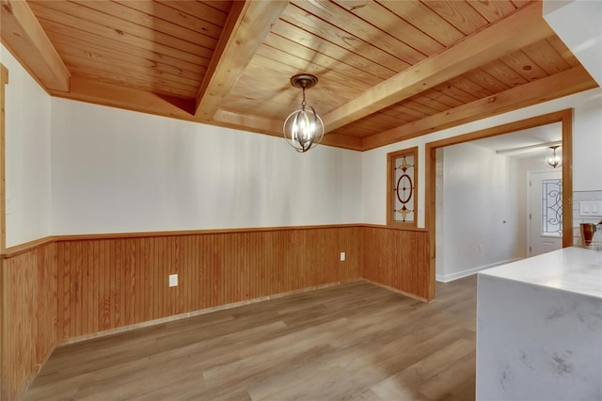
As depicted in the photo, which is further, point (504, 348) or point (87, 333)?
point (87, 333)

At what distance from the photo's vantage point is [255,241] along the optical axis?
3197 millimetres

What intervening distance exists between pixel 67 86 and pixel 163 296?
2067 millimetres

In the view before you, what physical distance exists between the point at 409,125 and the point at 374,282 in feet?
7.62

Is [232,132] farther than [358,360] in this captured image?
Yes

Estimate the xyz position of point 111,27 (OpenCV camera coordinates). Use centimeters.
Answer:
(-117, -106, 158)

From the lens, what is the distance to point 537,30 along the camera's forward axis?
139cm

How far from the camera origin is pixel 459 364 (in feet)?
6.35

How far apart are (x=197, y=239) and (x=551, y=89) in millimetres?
3573

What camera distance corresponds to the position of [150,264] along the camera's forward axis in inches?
101

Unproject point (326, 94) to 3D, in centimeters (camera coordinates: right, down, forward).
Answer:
(25, -104, 253)

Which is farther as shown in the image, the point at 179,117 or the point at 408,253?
the point at 408,253

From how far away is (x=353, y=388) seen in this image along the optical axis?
5.55 ft

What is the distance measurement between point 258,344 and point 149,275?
1.30 m

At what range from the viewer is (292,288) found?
346 centimetres

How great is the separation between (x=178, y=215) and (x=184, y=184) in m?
0.33

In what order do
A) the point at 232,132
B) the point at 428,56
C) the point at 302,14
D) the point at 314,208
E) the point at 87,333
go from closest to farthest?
the point at 302,14 < the point at 428,56 < the point at 87,333 < the point at 232,132 < the point at 314,208

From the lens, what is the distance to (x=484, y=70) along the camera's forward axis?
2061mm

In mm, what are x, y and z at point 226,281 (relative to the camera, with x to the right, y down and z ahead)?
(-870, 946, 2988)

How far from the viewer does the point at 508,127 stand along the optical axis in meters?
2.53

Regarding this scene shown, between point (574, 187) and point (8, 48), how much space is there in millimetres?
4062

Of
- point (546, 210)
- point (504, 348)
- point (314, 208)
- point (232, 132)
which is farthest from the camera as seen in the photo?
point (546, 210)

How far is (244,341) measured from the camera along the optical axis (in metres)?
2.28
